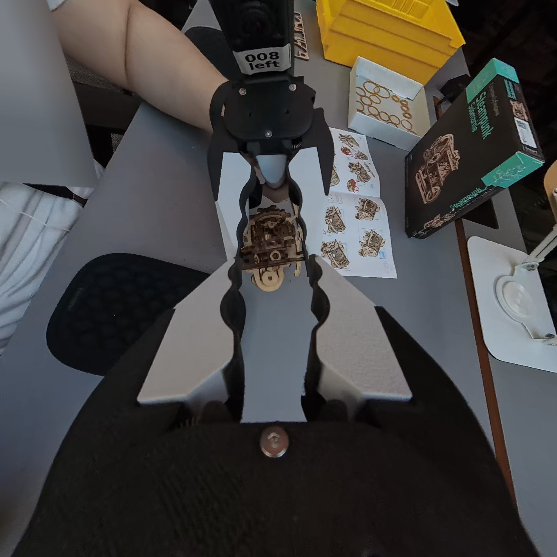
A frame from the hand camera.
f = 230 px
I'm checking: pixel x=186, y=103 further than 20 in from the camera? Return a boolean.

False

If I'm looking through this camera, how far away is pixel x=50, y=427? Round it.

8 in

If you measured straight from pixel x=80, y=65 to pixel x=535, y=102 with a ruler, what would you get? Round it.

121 in

